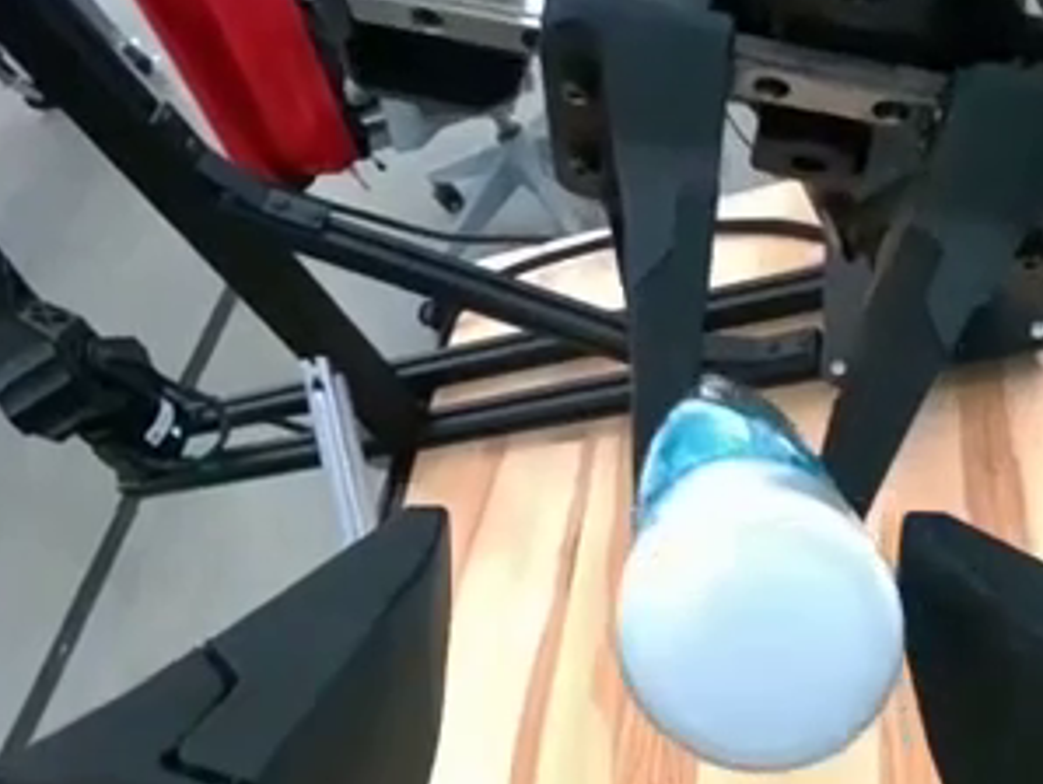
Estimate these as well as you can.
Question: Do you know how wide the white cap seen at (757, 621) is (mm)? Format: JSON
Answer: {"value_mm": 22}

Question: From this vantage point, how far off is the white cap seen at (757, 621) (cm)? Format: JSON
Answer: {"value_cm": 8.5}

